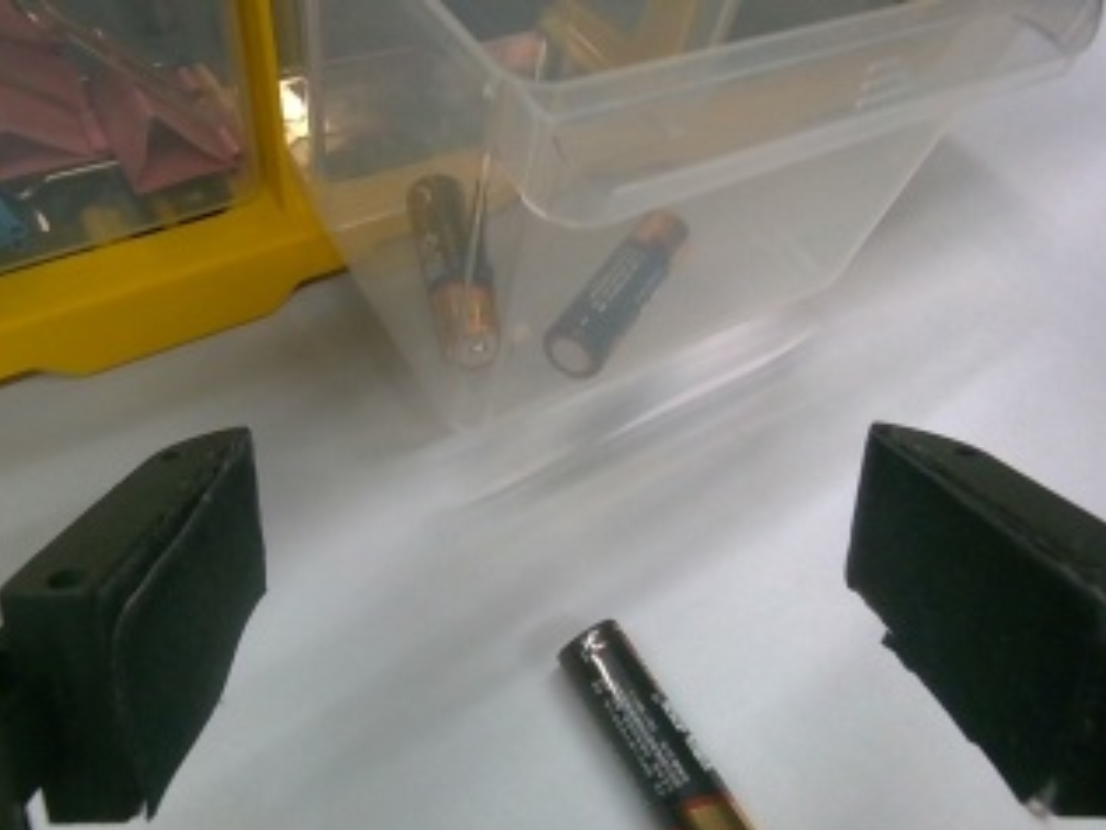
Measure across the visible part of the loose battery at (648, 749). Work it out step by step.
Real size ≈ 1.1 cm
Opposite edges: (629, 762), (681, 728)
Size in pixels = √((681 − 629)² + (762 − 728)²) = 62 px
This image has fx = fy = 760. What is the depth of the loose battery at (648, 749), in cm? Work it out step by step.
Distance from the camera = focal length × real size ÷ size in pixels = 760 × 1.1 ÷ 62 = 13.5 cm
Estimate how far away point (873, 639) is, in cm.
16.8
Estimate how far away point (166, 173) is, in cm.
17.0
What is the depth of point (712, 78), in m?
0.099
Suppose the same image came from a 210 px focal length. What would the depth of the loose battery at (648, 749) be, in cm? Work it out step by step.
Distance from the camera = focal length × real size ÷ size in pixels = 210 × 1.1 ÷ 62 = 3.7 cm
